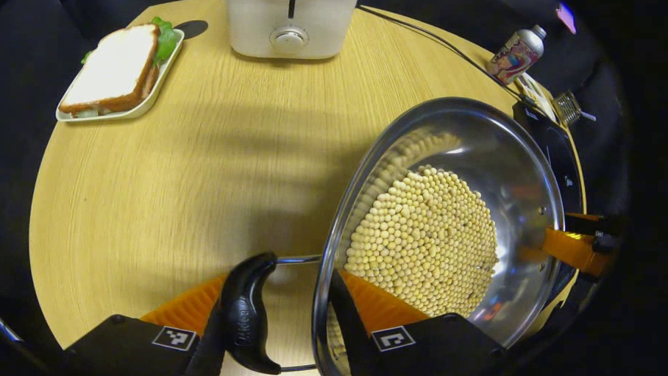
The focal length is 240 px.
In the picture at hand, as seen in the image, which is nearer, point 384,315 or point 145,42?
point 384,315

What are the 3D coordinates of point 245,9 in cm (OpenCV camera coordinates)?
(-6.6, -17.3, 13.5)

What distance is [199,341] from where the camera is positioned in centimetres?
5.9

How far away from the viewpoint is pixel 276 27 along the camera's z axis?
158mm

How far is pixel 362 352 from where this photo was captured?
0.222 ft

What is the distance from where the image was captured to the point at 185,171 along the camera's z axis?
0.155 m

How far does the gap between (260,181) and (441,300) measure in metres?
0.192

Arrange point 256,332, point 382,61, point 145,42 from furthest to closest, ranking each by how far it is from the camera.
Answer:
1. point 382,61
2. point 145,42
3. point 256,332

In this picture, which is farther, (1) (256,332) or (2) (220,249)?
(2) (220,249)

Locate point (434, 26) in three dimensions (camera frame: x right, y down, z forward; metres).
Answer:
(0.224, -0.354, 0.335)

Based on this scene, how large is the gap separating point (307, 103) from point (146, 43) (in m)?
0.186

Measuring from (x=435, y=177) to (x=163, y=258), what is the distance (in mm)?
234

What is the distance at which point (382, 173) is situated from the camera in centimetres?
17.3

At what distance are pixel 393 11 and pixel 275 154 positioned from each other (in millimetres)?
411

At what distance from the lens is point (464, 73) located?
0.292m

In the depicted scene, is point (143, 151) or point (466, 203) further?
point (466, 203)

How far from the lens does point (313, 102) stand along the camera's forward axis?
7.87 inches

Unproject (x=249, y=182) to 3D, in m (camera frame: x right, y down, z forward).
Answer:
(-0.062, -0.004, 0.166)

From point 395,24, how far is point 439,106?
28.8 cm

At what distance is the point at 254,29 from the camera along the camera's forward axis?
0.517 ft

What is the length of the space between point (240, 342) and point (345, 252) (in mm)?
102

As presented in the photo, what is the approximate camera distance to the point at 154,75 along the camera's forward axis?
15.1 cm

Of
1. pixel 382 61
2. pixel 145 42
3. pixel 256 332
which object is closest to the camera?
pixel 256 332
